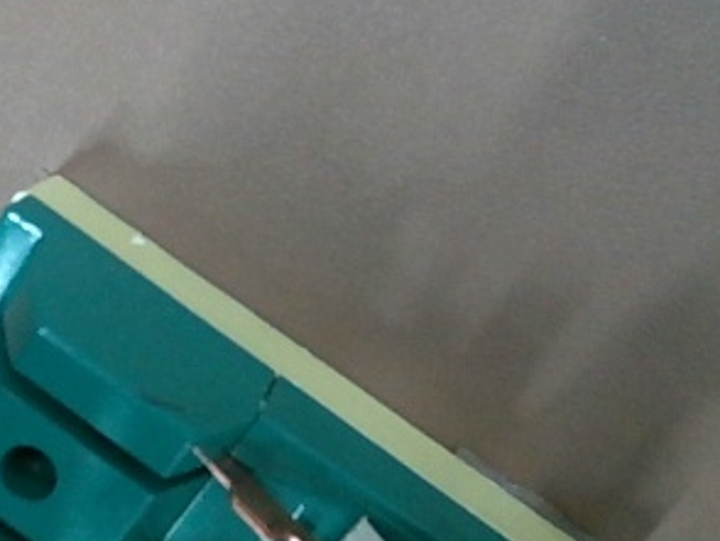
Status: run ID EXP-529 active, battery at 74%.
(1) does point (x=287, y=84) exceed 31 cm in distance from the camera
Solution: No
(2) Could you check if point (x=104, y=121) is closer to the camera than 39 cm?
Solution: Yes
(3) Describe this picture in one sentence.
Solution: A green moulded object with a pale yellow edge sits in the lower left of the view, against a plain brownish-grey surface.
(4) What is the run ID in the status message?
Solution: The run ID is EXP-529.
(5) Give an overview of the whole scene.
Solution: Part of a shiny green object with raised sections, a dark round hole and a thin crack or seam fills the lower left, bordered by a pale yellow strip. A copper-coloured piece lies on or is attached to it near the bottom. The rest of the view is a plain brownish-grey surface with soft shadows.
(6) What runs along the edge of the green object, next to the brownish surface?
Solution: A pale yellow strip
(7) Which one is farther, camera-wise: point (x=664, y=383) or point (x=13, y=248)?
Solution: Point (x=664, y=383)
(8) delta depth point (x=620, y=101) vs the point at (x=155, y=405)? Roughly is fine.
Solution: 3 cm
